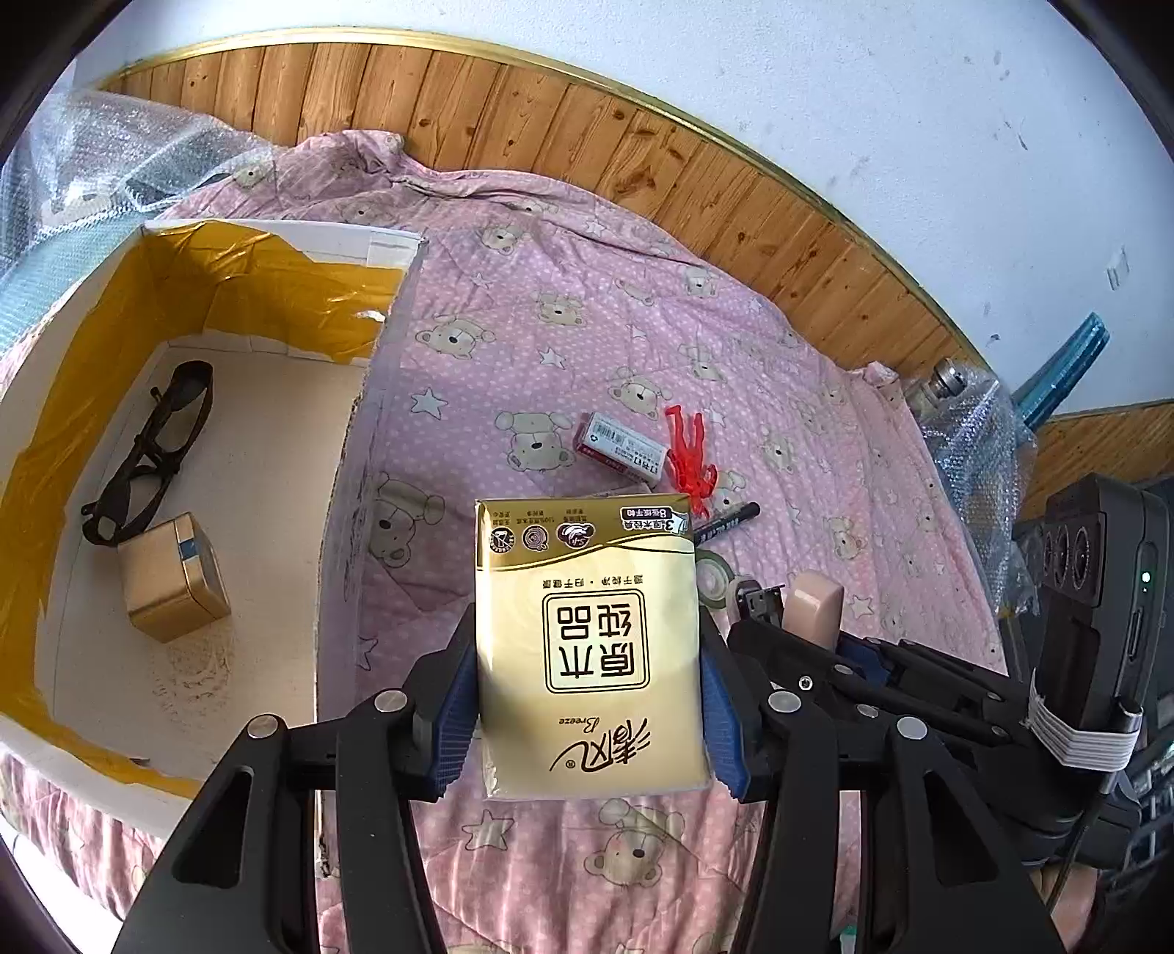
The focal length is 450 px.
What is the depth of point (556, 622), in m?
0.10
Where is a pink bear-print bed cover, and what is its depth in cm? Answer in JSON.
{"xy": [558, 353], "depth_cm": 40.2}
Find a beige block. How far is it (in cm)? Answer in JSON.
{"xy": [811, 606], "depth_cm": 14.4}
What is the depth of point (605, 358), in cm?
42.6
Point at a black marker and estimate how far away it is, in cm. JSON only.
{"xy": [723, 522], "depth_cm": 35.7}
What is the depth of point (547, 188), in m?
0.48
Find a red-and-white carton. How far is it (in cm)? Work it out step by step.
Location: (624, 448)
Opposite edges: (578, 427), (663, 468)
Span in pixels = sqrt((663 - 578)**2 + (468 - 427)**2) = 94 px
Physical span ~ 7.5 cm
Distance = focal length * physical span / span in pixels = 450 * 7.5 / 94 = 35.9 cm
